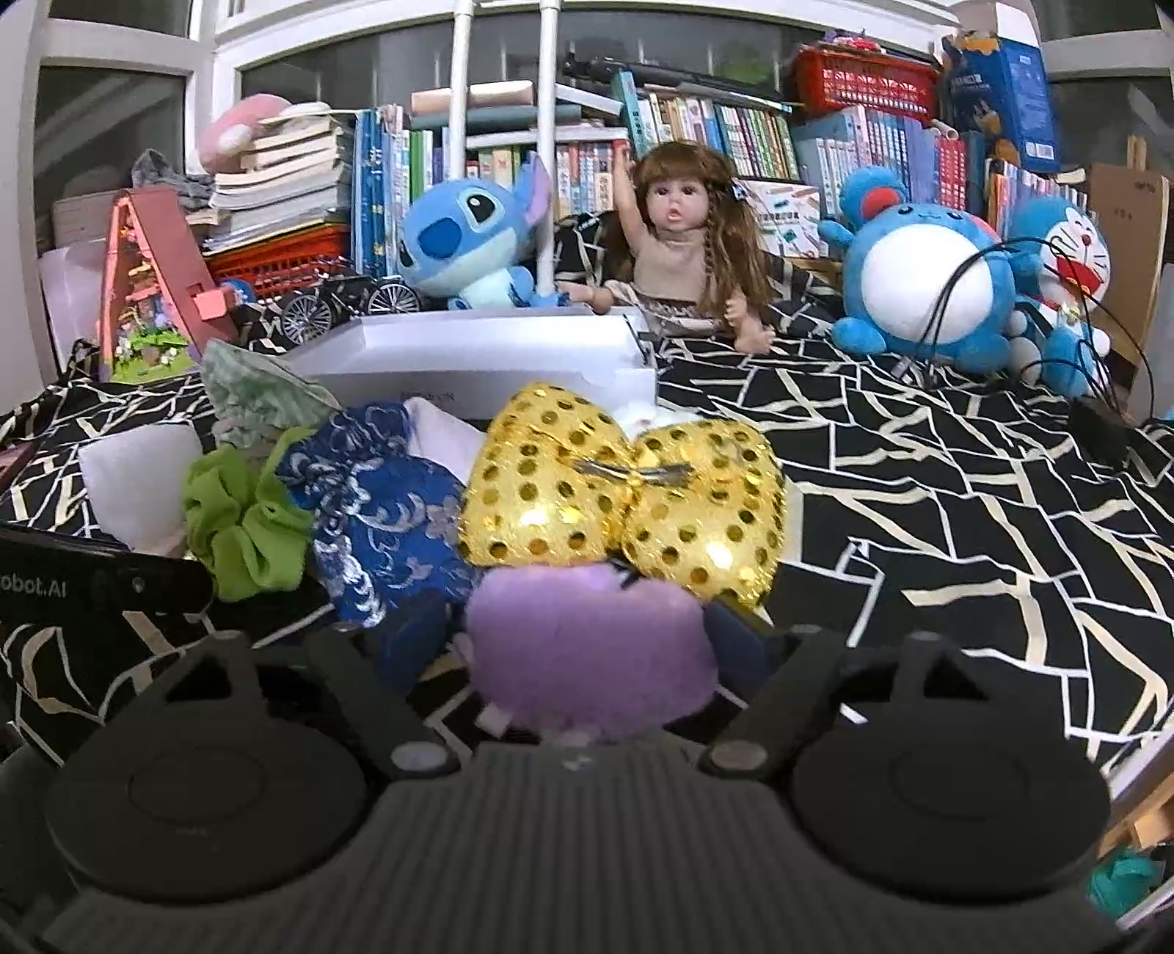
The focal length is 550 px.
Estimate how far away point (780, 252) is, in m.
0.62
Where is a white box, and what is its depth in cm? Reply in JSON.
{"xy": [446, 376], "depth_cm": 33.6}
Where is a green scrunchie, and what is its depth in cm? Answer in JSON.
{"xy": [246, 531], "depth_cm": 18.3}
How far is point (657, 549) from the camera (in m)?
0.17
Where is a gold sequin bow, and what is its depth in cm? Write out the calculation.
Position in the image: (560, 492)
Edge pixels: (473, 469), (782, 515)
Span in the image = √((782 − 473)² + (515 − 469)²) = 312 px
Real span ≈ 10.8 cm
Depth = focal length × real span ÷ span in the image = 550 × 10.8 ÷ 312 = 19.0 cm
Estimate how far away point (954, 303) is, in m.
0.43
